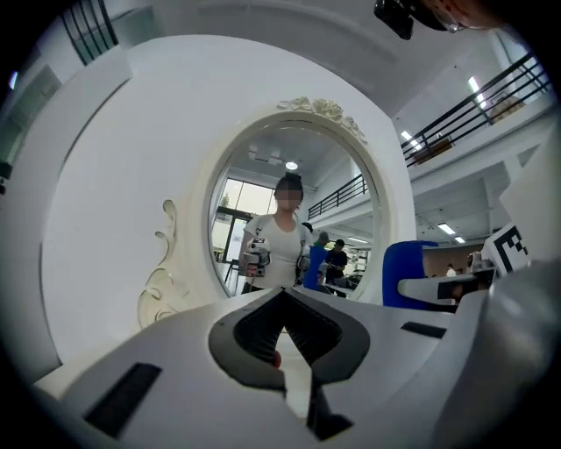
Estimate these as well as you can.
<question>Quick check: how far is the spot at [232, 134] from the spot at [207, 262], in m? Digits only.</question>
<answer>0.27</answer>
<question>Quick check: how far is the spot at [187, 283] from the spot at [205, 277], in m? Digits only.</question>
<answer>0.04</answer>
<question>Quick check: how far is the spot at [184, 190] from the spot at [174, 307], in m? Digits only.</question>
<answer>0.22</answer>
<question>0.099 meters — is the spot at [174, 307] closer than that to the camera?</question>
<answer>No.</answer>
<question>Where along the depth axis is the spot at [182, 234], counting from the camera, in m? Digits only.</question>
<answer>0.20</answer>
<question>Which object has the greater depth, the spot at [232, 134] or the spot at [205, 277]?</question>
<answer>spot at [232, 134]</answer>
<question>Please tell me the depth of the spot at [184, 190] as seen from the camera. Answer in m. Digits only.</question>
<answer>0.21</answer>
